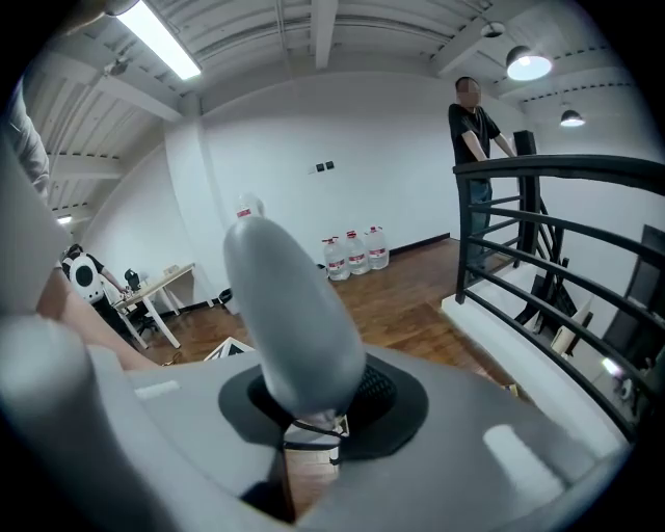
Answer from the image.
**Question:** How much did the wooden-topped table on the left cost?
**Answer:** I can't tell from the photo how much the table cost.

**Question:** Under 0.1 m from the camera, the spot at (287, 311)?
**Answer:** Yes

**Question:** What's the range from the camera to the surface at (390, 222) in m? Use a full sentence.
**Answer:** From the viewpoint of this photo, the surface at (390, 222) is 2.02 m away.

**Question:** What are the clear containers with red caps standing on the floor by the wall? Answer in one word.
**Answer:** Bottles

**Question:** How far apart, point to point, are the spot at (287, 311) and the surface at (416, 167) in m? Use a full sentence.
**Answer:** The estimated distance from the surface at (416, 167) to the spot at (287, 311) is 2.49 m.

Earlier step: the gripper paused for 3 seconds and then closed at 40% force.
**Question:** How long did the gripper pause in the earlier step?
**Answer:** The gripper paused for 3 seconds.

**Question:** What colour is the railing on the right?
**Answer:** The railing is black.

